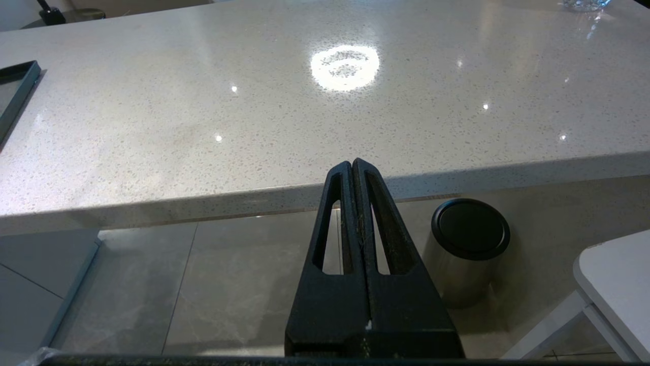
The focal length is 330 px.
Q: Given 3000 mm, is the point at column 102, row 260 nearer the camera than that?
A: Yes.
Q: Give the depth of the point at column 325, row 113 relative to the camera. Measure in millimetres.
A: 422
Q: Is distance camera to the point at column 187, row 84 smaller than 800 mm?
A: Yes.
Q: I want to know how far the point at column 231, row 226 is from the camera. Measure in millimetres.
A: 1331
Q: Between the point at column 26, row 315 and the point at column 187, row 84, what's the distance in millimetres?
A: 984
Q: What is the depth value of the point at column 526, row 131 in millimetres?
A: 360
